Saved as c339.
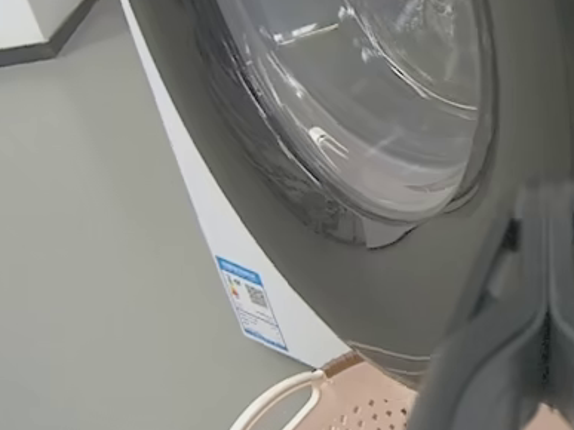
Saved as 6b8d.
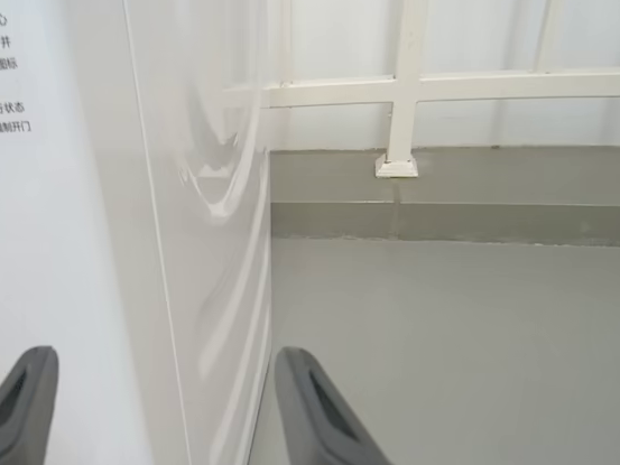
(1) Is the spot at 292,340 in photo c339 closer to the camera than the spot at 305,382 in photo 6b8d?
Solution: No
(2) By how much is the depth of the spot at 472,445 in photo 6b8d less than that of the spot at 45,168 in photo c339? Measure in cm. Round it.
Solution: 77 cm
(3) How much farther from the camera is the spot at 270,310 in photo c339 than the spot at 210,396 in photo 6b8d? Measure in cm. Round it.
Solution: 41 cm
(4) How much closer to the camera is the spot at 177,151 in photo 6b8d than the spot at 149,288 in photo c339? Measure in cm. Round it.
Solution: 77 cm
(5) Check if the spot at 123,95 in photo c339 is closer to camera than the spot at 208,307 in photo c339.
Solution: No
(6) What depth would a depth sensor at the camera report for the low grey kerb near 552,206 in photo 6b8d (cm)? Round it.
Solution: Approx. 108 cm
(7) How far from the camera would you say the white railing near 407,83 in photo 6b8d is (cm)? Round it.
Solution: Approx. 112 cm
